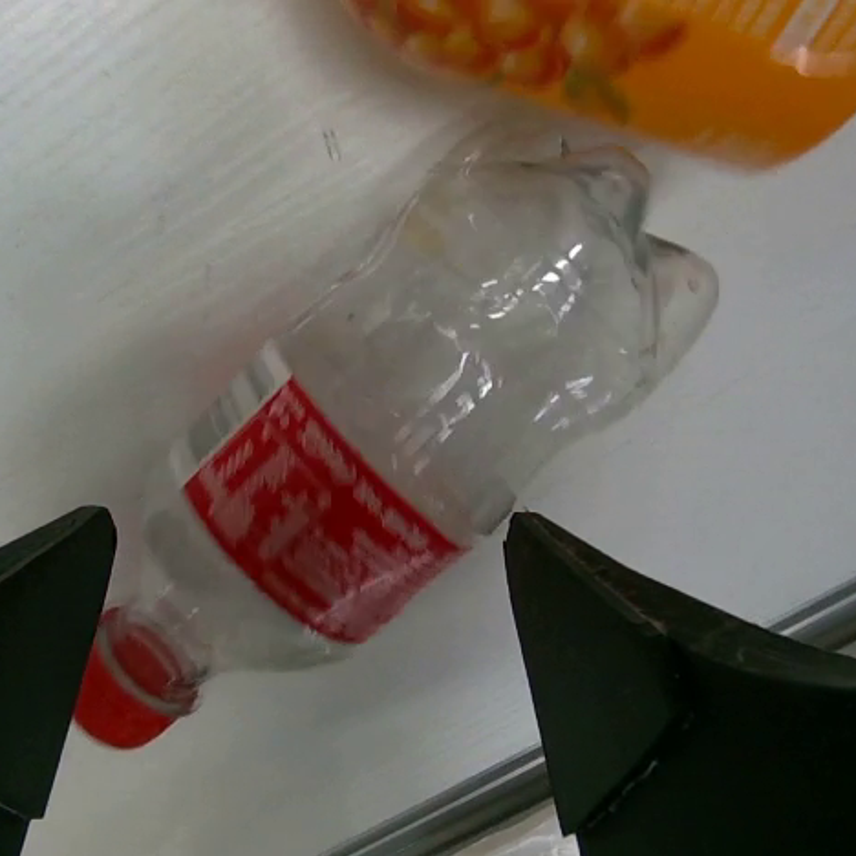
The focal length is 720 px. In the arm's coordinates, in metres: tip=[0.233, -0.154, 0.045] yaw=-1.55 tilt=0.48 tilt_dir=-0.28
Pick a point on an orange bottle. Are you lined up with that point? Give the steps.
Orange bottle: pixel (738, 81)
Spot straight below the gripper: (306, 526)
Offset right in the image: about 0.057 m
Offset up in the image: about 0.082 m
Image right, in the arm's axes = (cos(yaw), sin(yaw)) = (cos(-1.55), sin(-1.55)) = (0.021, -1.000)
Image up, in the arm's axes = (-sin(yaw), cos(yaw)) = (1.000, 0.021)
Move = offset right * image right + offset up * image up = 0.057 * (0.021, -1.000) + 0.082 * (1.000, 0.021) = (0.083, -0.055) m
Target = tip + move = (0.233, -0.154) + (0.083, -0.055) = (0.316, -0.209) m
Length of the move = sqrt(0.083^2 + (-0.055)^2) = 0.100 m
Lined up (within 0.02 m)? 0.100 >= 0.02, so no
